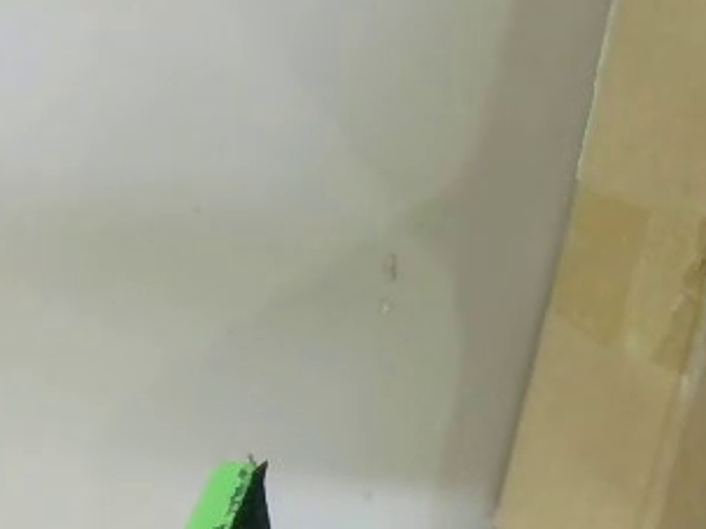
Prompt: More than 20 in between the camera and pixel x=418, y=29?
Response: No

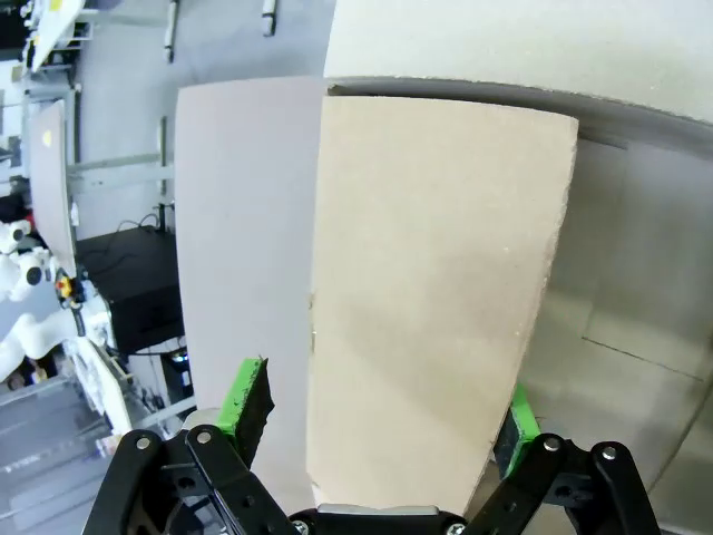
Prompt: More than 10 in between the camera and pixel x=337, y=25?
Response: No

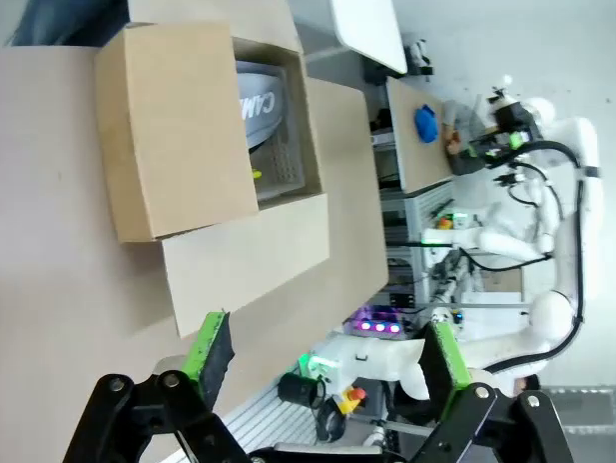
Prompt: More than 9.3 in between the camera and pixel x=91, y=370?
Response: Yes

